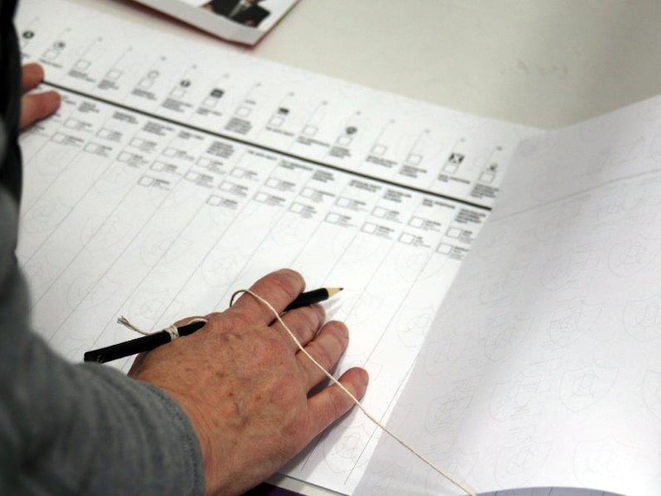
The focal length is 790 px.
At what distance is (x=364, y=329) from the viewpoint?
68cm

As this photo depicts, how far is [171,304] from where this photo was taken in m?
0.71

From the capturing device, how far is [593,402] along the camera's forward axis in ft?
1.75

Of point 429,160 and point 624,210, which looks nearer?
point 624,210

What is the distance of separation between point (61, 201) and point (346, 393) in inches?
14.4

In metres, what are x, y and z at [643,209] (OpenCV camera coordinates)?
(0.25, -0.03, 0.63)

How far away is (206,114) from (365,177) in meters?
0.20

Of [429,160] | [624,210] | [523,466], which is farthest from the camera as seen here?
[429,160]

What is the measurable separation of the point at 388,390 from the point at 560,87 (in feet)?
1.40

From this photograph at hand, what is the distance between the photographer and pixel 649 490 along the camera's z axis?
49 centimetres

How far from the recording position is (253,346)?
621 mm

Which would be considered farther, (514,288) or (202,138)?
(202,138)

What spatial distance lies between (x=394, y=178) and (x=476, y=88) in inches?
6.6

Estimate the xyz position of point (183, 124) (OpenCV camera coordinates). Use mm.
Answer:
(-158, -133, 856)

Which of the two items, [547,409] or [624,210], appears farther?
[624,210]

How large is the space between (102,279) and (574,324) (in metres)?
0.41

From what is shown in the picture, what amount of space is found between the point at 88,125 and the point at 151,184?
12cm

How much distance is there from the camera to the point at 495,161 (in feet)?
2.62

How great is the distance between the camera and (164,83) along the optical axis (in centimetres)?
90

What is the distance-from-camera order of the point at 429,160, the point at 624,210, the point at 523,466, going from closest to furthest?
the point at 523,466 < the point at 624,210 < the point at 429,160

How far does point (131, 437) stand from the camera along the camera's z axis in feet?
1.42

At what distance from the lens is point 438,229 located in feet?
2.46

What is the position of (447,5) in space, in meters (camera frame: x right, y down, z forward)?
(0.14, -0.30, 0.97)
